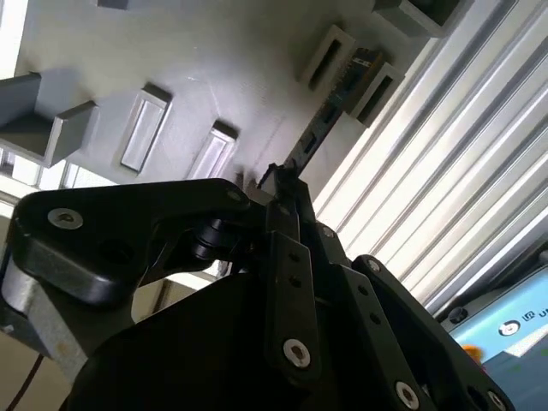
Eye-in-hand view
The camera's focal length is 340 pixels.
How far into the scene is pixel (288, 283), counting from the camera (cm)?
Roughly 8.0 centimetres from the viewpoint.
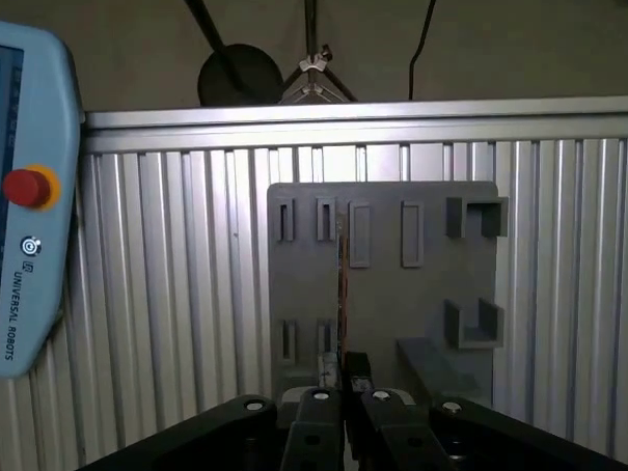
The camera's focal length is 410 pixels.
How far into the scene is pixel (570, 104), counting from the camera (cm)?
Roughly 36.6 centimetres from the viewpoint.
